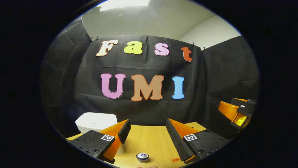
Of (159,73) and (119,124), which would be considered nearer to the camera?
(119,124)

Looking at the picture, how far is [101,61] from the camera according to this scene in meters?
0.72

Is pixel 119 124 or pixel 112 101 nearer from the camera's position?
pixel 119 124

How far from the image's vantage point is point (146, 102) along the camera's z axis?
29.30 inches

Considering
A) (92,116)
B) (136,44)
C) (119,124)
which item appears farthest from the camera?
(136,44)

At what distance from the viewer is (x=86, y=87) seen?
2.147 feet

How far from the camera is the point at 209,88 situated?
0.59 meters

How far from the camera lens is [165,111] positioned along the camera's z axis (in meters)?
0.74

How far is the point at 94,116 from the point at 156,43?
103.6 centimetres

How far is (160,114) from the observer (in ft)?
2.44

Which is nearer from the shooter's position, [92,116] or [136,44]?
[92,116]

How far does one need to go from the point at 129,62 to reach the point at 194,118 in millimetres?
1055

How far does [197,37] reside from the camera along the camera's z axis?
854mm

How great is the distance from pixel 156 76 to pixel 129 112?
0.53 metres

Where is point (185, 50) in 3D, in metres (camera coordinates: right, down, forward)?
(0.478, -0.511, 0.780)

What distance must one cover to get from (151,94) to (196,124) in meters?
0.66

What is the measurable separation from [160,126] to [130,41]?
3.943ft

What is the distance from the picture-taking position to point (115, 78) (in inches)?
28.76

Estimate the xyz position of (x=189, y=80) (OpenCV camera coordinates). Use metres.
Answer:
(0.452, -0.047, 0.734)

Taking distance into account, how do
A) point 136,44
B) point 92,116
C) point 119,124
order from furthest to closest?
point 136,44 > point 92,116 > point 119,124

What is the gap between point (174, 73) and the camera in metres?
0.77

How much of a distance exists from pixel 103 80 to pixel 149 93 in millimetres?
538

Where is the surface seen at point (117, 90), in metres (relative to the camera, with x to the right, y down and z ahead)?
(-0.326, 0.066, 0.719)
